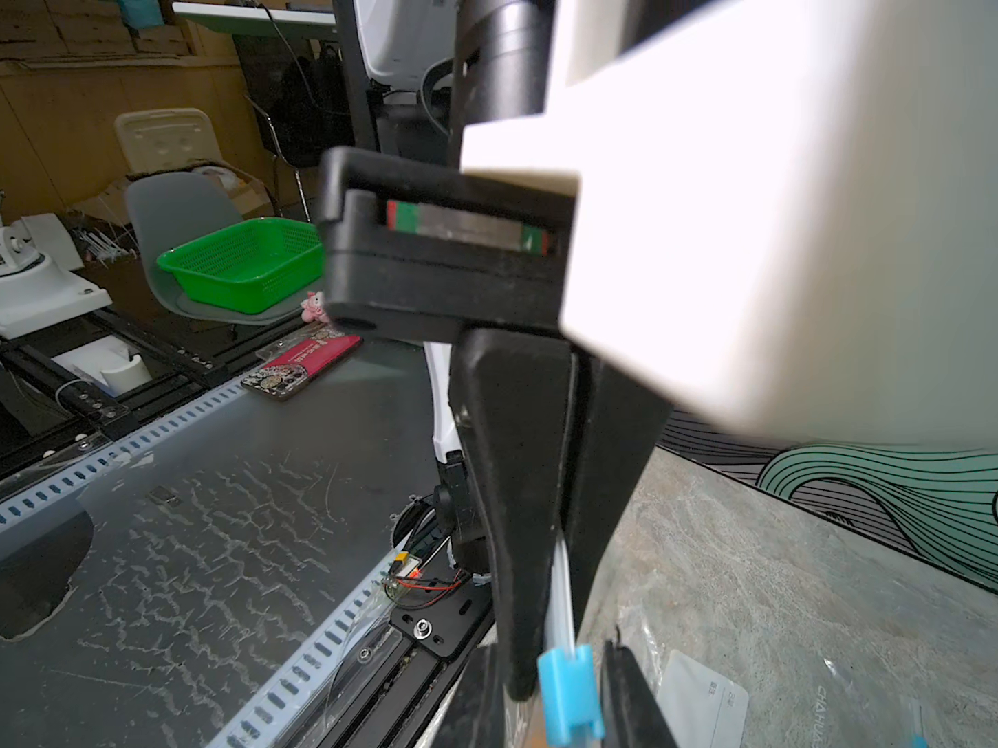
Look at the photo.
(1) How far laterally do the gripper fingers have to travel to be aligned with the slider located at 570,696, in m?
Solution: Right 0.002 m
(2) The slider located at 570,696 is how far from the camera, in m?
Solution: 0.089 m
